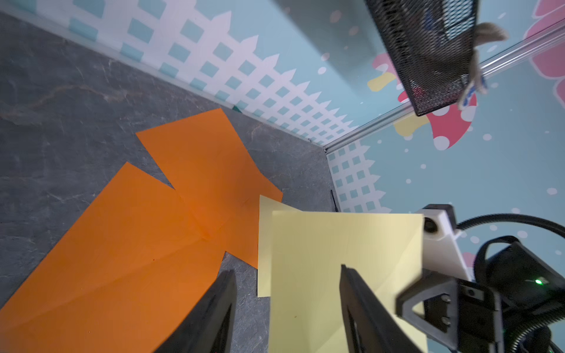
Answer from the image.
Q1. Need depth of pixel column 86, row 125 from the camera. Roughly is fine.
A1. 26 cm.

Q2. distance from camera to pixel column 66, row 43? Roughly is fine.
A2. 27 cm.

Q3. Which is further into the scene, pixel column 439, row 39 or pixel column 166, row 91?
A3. Pixel column 166, row 91.

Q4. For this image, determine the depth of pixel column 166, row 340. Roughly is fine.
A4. 6 cm.

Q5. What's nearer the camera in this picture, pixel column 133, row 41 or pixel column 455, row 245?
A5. Pixel column 455, row 245.

